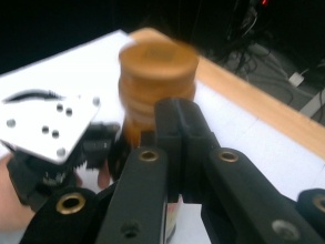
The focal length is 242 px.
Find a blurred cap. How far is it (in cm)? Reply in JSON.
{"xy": [159, 70], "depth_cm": 11.0}
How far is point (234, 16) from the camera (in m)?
1.636
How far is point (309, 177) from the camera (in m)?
0.349
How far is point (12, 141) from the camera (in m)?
0.143
